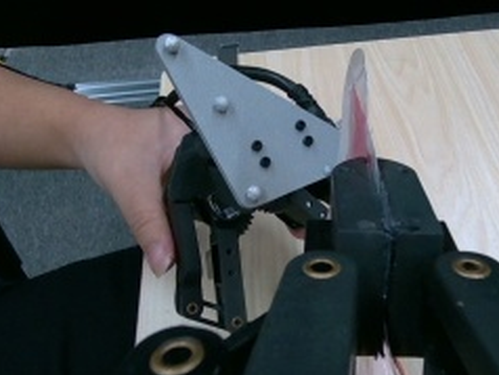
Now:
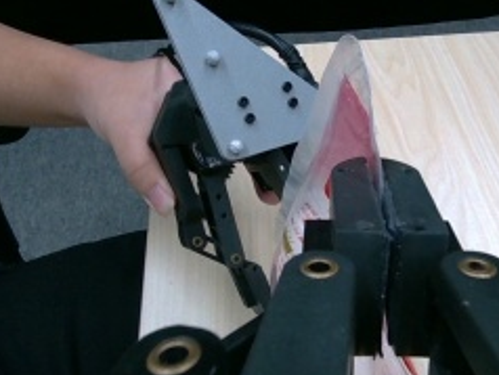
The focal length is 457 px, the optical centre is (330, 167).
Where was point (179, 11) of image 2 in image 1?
moved
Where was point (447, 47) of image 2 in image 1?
[463, 45]
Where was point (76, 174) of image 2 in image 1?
[88, 181]
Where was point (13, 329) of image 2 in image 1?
[6, 358]
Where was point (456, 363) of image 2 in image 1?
on the gripper
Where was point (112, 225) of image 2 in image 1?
[123, 231]
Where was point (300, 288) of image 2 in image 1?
on the gripper
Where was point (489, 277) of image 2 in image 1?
on the gripper
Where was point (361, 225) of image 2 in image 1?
on the gripper
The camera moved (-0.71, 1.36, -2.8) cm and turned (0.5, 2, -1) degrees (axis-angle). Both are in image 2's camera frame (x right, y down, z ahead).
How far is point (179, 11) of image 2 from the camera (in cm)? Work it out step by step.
Same point in image 1: it moved, so can't triangulate
Depth ≈ 17.6 cm
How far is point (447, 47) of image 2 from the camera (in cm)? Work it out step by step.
Same point in image 1: (463, 45)
Lens distortion: small
Without the rotation = (463, 45) rotated by (-0.5, -2, 1) degrees = (448, 53)
Shift in y = 53 - 47 = 6 px, too small to triangulate
Depth ≈ 52.0 cm
